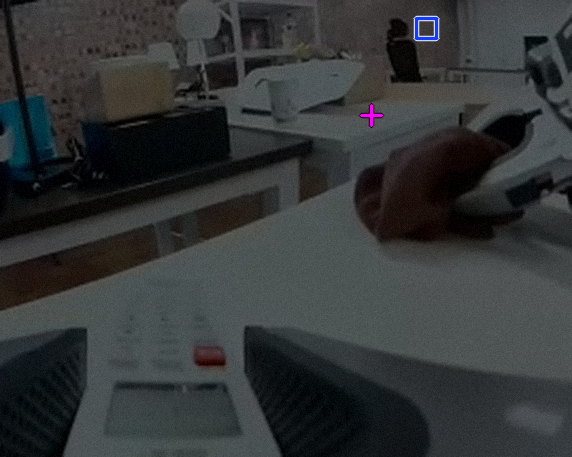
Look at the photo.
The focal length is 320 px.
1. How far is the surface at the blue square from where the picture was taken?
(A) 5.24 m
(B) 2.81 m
A
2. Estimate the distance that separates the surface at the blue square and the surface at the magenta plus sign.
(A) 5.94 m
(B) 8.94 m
A
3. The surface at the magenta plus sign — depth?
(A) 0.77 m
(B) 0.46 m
A
